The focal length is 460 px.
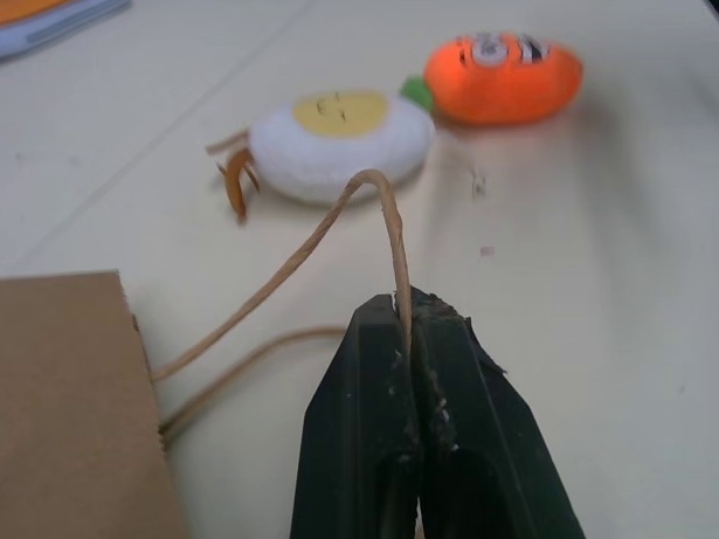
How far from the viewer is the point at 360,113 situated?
0.832 feet

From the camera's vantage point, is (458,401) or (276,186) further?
(276,186)

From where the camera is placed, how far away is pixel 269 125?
10.03 inches

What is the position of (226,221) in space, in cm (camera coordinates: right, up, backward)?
(-7.8, 2.8, -27.5)

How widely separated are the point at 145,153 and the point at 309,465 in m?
0.344

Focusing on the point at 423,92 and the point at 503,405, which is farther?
the point at 423,92

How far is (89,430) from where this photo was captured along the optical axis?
0.438 feet

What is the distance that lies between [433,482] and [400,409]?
1.1 centimetres

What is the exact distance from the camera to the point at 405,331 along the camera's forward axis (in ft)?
0.245

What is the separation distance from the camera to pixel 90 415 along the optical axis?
0.137 meters

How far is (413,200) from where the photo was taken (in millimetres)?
269

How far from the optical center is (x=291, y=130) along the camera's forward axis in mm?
248

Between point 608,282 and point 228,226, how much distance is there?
0.203 meters

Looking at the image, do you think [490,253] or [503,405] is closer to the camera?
[503,405]

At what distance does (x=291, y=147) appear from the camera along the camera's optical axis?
24.1cm

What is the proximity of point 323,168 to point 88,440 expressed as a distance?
0.157m

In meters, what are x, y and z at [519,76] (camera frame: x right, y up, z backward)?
(0.095, 0.115, -0.275)

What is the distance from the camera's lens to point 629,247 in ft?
0.762

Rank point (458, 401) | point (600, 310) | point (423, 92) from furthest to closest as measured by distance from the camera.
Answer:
1. point (423, 92)
2. point (600, 310)
3. point (458, 401)

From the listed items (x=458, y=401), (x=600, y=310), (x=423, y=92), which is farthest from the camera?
(x=423, y=92)

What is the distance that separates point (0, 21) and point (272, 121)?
0.430 m

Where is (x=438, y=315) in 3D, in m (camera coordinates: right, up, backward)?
(0.014, -0.008, -0.078)

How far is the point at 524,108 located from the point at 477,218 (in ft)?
0.279
